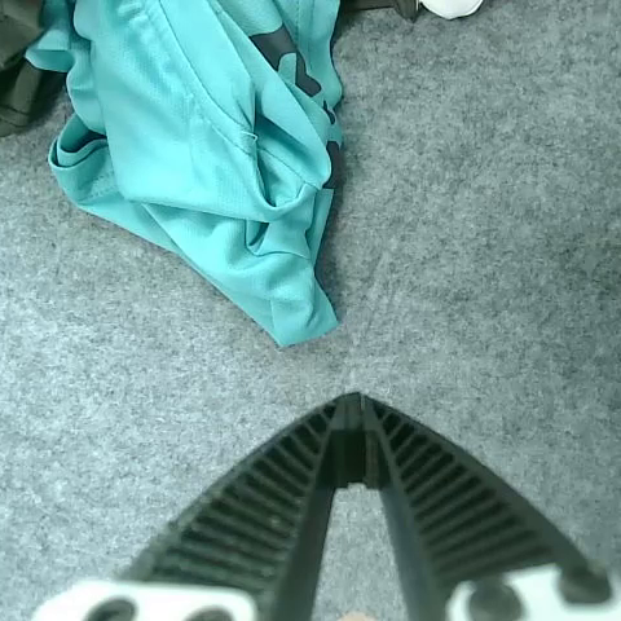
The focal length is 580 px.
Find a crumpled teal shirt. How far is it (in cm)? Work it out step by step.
Location: (205, 157)
Opposite edges: (54, 172), (331, 172)
Size in the image = 331 - 54 = 277 px
Real size ≈ 12.0 cm
Distance = focal length * real size / size in the image = 580 * 12.0 / 277 = 25.1 cm
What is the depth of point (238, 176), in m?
0.229
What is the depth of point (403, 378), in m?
0.271
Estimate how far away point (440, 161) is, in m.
0.268
